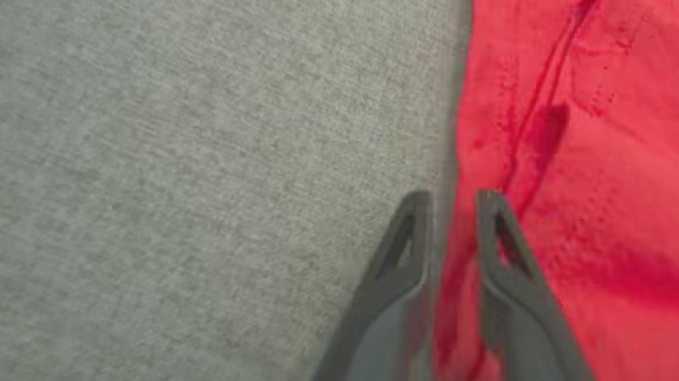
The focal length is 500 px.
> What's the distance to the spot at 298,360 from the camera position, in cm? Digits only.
9.9
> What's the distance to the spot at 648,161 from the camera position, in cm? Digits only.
11.6
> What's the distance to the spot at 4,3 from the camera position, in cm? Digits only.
11.6
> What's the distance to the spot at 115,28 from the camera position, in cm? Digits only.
11.8
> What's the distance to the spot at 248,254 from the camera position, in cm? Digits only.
10.5
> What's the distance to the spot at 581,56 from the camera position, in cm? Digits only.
13.5
